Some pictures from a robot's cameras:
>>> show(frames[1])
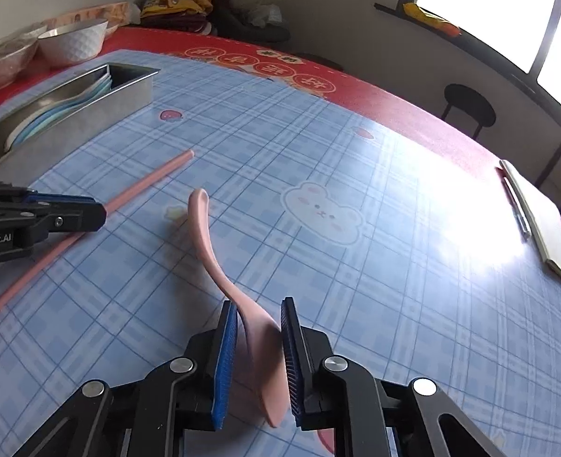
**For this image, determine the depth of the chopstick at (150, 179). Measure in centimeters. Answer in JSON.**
{"answer_cm": 19.9}

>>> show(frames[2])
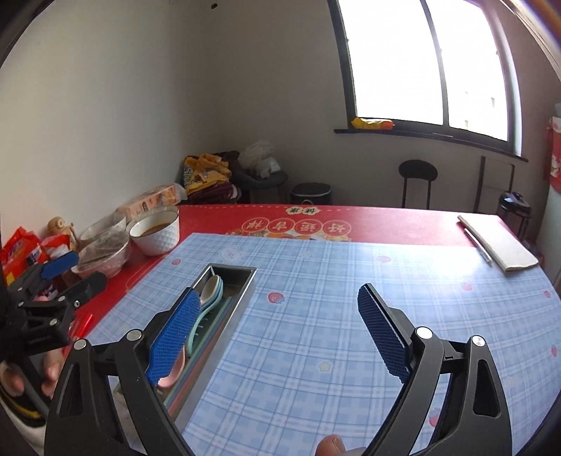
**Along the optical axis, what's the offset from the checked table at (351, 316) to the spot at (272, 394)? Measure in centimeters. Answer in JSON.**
{"answer_cm": -9.0}

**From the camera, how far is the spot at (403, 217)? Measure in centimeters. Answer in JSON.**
{"answer_cm": 52.4}

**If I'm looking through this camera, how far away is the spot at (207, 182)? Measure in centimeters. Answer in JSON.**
{"answer_cm": 94.8}

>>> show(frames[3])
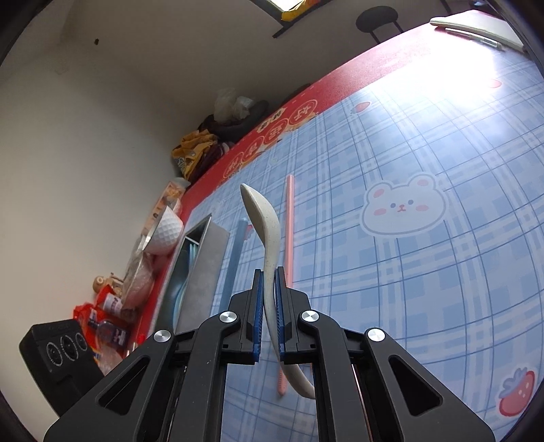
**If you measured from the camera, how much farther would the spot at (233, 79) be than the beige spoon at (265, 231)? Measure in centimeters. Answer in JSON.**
{"answer_cm": 89.4}

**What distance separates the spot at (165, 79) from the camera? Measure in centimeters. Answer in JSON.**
{"answer_cm": 102.1}

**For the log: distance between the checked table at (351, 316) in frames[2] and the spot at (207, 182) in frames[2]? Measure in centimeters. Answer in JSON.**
{"answer_cm": 86.3}

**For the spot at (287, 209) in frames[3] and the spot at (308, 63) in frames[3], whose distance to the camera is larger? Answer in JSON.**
{"answer": "spot at (308, 63) in frames[3]"}

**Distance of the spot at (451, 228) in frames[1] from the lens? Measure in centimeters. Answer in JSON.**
{"answer_cm": 24.9}

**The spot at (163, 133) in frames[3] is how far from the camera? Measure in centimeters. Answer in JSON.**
{"answer_cm": 104.2}

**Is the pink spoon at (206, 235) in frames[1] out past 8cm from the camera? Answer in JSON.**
{"answer": true}

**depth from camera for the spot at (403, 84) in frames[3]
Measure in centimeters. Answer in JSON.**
{"answer_cm": 17.7}

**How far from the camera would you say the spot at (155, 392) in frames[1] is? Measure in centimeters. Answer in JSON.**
{"answer_cm": 6.0}

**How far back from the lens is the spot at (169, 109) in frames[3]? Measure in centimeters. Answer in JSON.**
{"answer_cm": 111.4}

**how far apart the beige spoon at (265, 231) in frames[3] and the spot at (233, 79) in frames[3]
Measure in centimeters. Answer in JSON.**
{"answer_cm": 126.6}

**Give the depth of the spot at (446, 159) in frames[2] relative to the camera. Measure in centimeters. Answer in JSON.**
{"answer_cm": 97.9}

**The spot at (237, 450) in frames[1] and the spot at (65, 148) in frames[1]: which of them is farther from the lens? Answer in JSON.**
{"answer": "spot at (65, 148) in frames[1]"}

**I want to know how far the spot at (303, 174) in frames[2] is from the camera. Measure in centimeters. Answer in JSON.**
{"answer_cm": 133.0}

